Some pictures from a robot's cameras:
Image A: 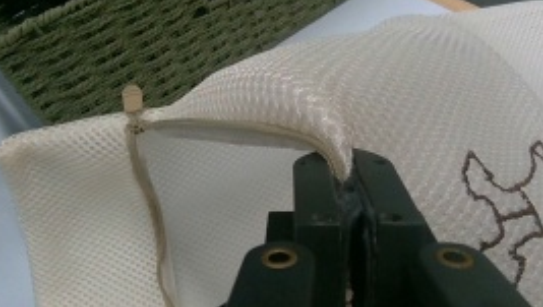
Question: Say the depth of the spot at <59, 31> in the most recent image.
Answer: The spot at <59, 31> in the most recent image sits about 28.7 centimeters away.

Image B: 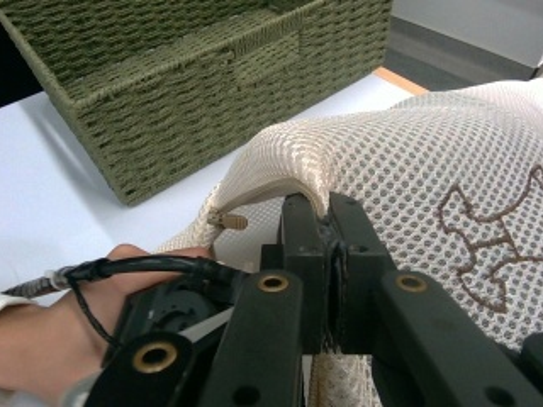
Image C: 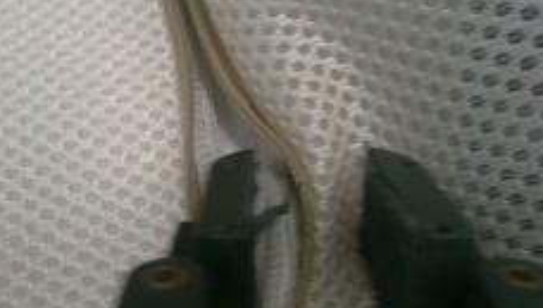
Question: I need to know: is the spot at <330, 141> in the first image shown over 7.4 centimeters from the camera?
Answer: Yes

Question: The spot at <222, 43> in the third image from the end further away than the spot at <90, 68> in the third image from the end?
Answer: Yes

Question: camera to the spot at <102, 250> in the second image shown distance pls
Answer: I'd estimate 34.1 centimeters.

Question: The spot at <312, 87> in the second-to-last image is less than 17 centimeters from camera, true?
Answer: No

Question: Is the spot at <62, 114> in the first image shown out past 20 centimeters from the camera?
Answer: Yes

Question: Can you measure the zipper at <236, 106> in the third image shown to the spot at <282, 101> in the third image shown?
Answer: Around 0.9 centimeters.

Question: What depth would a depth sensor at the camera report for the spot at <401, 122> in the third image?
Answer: Somewhere near 9.4 centimeters.

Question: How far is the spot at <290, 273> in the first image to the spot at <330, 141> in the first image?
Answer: Looks like 4.2 centimeters.

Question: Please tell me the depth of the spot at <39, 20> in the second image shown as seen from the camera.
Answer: Depth: 43.9 centimeters.

